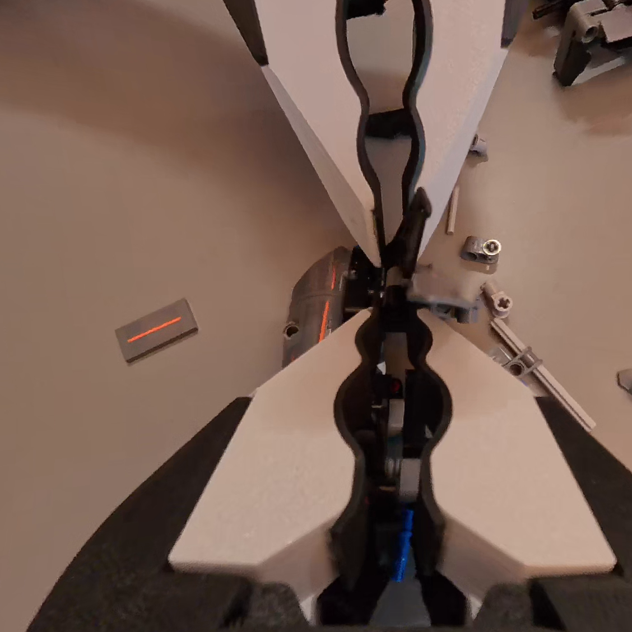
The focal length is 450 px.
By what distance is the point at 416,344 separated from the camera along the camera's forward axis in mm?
119

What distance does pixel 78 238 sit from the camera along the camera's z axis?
0.791ft

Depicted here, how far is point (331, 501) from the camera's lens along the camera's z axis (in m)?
0.070

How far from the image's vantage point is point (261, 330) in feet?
0.656

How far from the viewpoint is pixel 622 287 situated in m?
0.168

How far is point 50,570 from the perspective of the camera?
18.1cm

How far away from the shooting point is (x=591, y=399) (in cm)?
15.5

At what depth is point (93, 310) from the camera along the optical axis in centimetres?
22.3

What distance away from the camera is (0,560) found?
0.616ft
